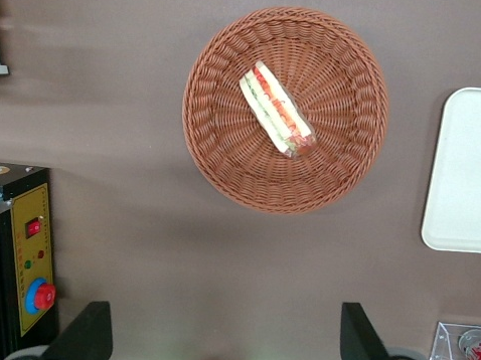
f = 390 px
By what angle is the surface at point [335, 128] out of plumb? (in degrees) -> 82 degrees
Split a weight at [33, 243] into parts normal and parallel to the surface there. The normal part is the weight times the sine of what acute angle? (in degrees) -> 1 degree
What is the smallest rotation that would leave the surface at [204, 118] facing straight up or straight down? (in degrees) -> 56 degrees
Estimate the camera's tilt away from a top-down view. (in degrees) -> 16 degrees
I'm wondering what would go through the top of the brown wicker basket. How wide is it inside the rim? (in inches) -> 10.8 inches
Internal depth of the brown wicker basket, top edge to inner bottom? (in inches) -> 1.8 inches
